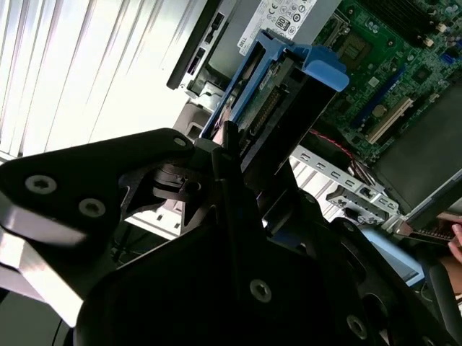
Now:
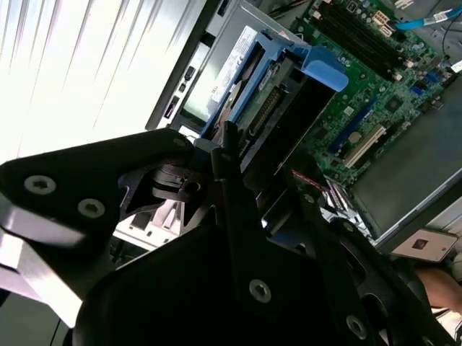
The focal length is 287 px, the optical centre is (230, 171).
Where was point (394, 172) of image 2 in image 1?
[422, 147]
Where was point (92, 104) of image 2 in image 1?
[103, 76]
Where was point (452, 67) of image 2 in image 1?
out of view
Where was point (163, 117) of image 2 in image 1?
[187, 72]
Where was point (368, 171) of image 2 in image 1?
[392, 148]
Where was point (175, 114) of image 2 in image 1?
[199, 70]
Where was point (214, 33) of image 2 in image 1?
out of view
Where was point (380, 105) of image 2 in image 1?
[407, 76]
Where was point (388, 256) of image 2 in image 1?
[408, 241]
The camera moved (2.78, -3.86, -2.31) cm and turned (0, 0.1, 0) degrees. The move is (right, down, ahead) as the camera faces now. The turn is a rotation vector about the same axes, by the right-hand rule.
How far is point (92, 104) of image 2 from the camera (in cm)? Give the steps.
Match in image 1: (103, 76)
Lens distortion: small
Without the rotation = (103, 76) rotated by (0, -0.1, 0) degrees = (102, 76)
Parallax in y = 76 − 104 = -28 px
Pixels from centre = 76 − 171 = -95 px
Depth = (focal length × move down − pixels from centre × move ahead) ÷ parallax = (287 × (-3.86) − (-95) × (-2.31)) ÷ (-28) = (-1107.82 − 219.45) ÷ (-28) = -1327.27 ÷ (-28) = 47.4 cm
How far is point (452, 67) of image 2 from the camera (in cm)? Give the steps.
Match in image 1: out of view, so can't triangulate
Depth by eye ≈ 36.1 cm
